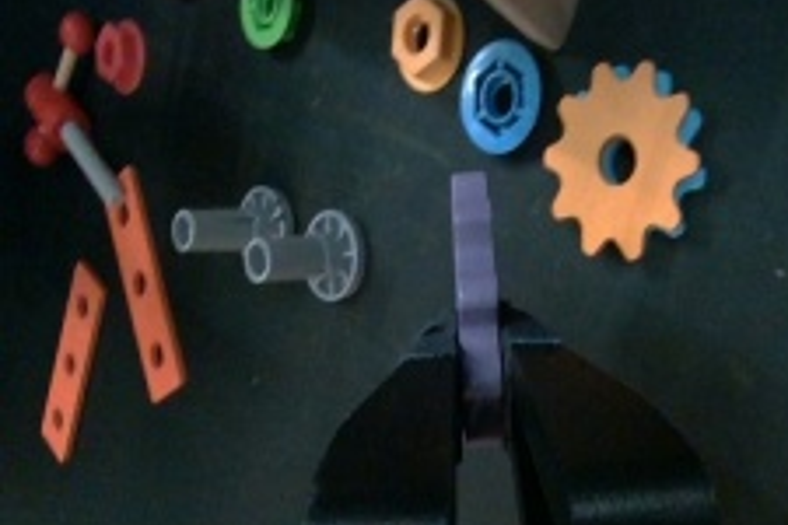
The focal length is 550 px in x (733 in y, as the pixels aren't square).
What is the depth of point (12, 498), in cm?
41.6
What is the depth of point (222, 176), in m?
0.300
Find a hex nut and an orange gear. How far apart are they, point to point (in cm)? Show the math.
Hex nut: pixel (429, 33), depth ≈ 24.1 cm
Orange gear: pixel (632, 117), depth ≈ 18.8 cm
Gap in the image plane ≈ 8.1 cm
Depth gap = 24.1 − 18.8 = 5.3 cm
Distance = √(gap in the image plane² + depth gap²) = √(8.1² + 5.3²) = 9.7 cm
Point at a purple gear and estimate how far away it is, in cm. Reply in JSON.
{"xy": [478, 229], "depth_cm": 12.0}
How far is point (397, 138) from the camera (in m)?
0.249
